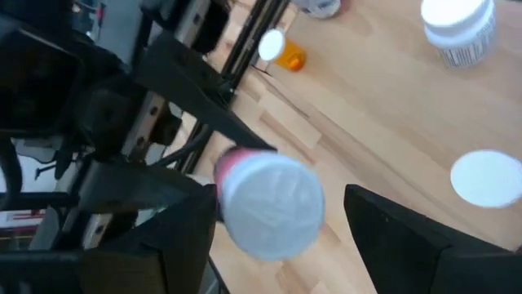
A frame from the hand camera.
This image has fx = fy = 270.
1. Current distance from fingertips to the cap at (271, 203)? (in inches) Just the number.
0.7
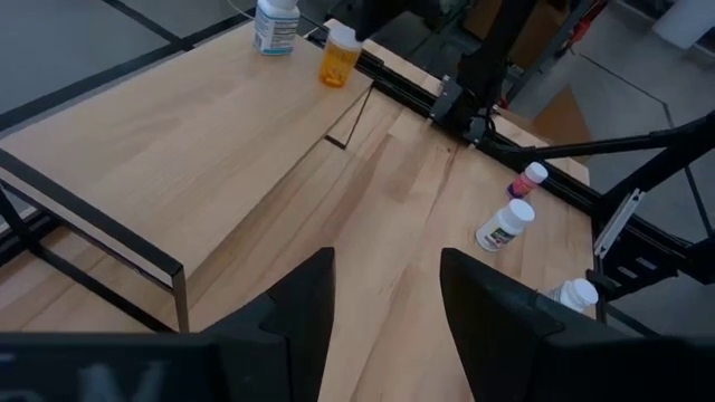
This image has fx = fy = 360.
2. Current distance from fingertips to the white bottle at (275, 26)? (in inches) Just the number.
17.5
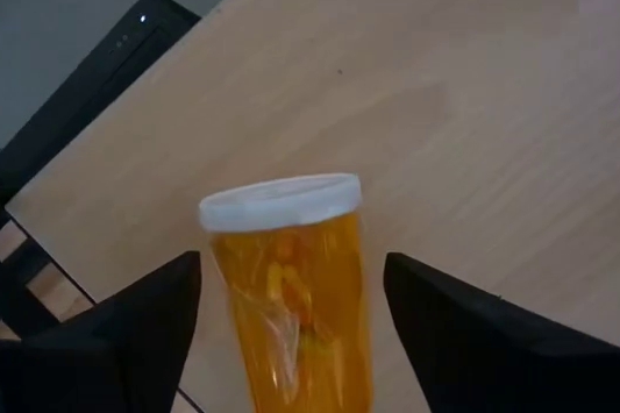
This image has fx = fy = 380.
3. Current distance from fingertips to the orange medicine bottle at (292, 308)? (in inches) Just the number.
0.4
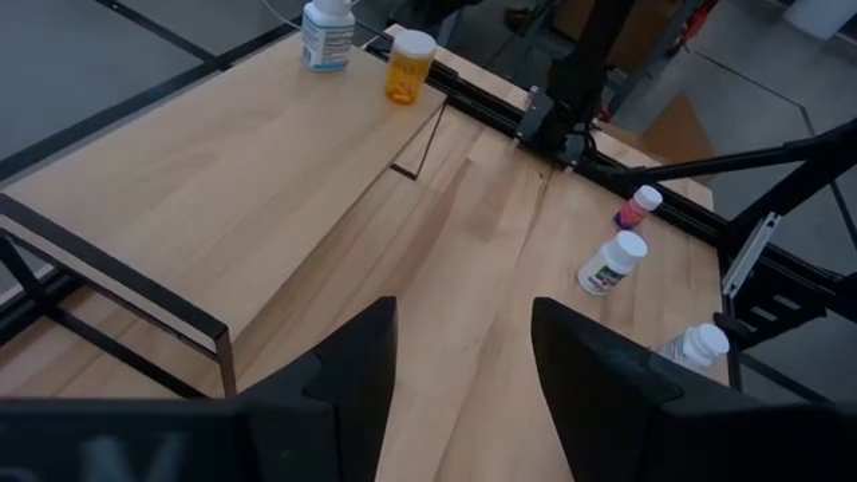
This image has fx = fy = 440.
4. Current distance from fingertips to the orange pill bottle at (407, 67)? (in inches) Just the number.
15.8
